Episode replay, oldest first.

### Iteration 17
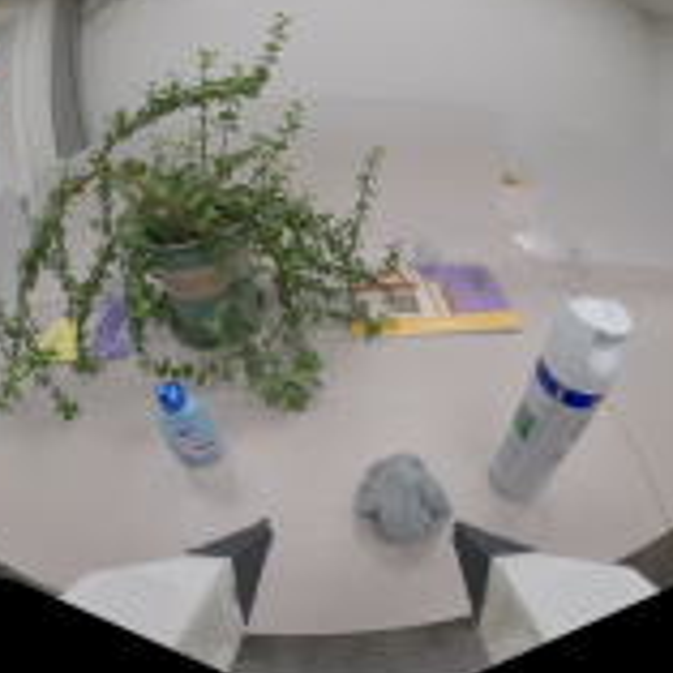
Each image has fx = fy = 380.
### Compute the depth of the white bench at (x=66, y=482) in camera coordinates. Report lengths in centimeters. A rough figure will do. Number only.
35

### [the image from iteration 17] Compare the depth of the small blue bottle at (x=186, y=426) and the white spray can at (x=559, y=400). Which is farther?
small blue bottle

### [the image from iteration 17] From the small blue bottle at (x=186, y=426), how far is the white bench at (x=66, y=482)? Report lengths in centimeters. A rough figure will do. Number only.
22


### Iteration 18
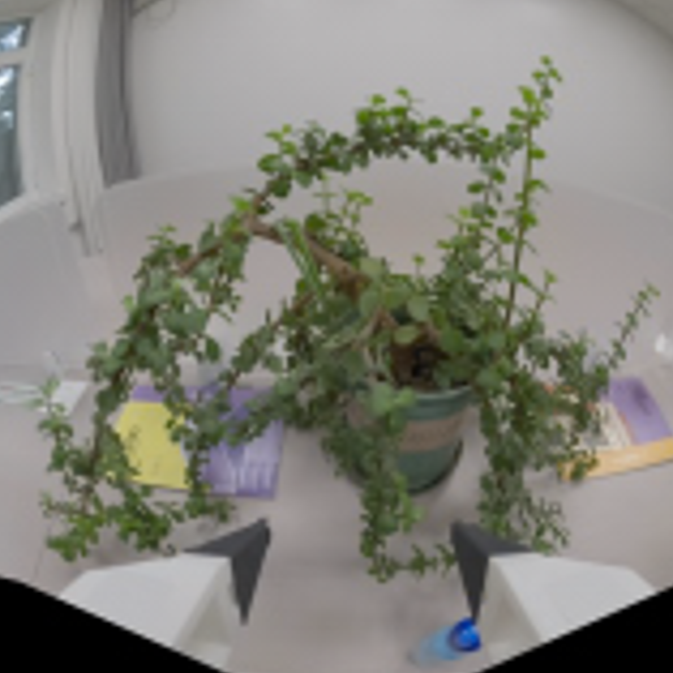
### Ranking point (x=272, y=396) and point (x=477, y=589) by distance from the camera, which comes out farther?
point (x=272, y=396)

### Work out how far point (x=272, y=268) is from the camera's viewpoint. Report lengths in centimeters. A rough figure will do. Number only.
45

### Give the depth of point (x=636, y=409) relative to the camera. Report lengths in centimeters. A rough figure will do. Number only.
46

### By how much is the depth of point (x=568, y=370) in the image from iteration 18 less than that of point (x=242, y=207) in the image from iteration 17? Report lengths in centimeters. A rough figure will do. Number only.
12

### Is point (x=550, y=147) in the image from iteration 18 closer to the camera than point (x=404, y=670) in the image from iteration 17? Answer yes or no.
no

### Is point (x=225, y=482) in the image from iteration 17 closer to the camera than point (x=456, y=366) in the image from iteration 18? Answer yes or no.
no

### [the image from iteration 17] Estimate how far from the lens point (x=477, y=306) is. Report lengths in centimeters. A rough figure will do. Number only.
57

